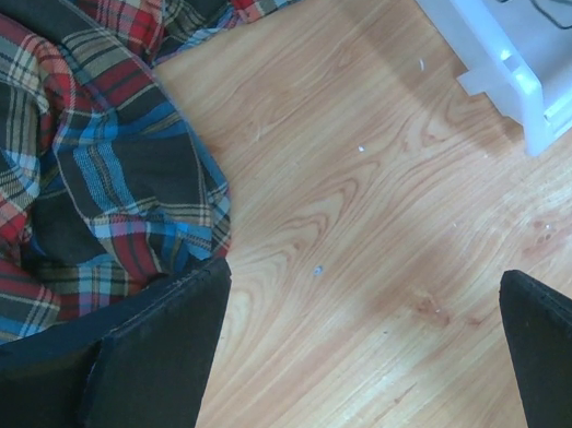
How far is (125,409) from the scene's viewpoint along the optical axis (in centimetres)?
9.5

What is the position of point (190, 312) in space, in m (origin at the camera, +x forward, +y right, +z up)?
(0.125, -0.023, -0.025)

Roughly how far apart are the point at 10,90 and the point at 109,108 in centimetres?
4.7

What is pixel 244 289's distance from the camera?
31.7 centimetres

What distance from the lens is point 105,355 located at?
8.7cm

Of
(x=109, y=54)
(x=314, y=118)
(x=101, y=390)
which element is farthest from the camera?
(x=314, y=118)

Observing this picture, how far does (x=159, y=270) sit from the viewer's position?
285mm

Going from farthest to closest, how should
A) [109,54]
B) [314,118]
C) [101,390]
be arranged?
[314,118] → [109,54] → [101,390]

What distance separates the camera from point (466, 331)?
306 mm

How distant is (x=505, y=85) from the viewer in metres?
0.227

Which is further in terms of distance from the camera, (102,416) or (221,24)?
(221,24)

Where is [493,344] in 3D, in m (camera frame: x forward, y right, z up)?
(0.305, 0.143, -0.090)

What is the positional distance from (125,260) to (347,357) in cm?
15.2

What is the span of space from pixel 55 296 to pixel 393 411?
22.4cm

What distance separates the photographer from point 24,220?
284mm

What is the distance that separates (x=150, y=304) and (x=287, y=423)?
0.254 metres

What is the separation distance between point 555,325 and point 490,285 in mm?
220

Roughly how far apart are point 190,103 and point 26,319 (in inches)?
5.99

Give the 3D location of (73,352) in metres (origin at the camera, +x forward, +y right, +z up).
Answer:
(0.081, -0.033, -0.022)

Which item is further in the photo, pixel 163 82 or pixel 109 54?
pixel 163 82

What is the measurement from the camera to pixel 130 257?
28.3 cm

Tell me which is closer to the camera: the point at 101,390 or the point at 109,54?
the point at 101,390

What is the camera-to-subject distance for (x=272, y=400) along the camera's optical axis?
32.6 cm
